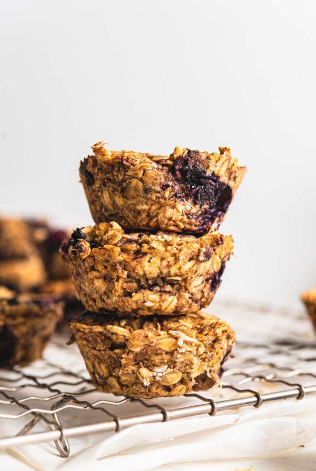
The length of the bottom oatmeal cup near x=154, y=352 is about 63mm.
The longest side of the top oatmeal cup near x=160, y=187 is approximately 64mm.
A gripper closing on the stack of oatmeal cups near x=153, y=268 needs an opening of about 66mm.
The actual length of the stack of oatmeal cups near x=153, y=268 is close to 102mm.
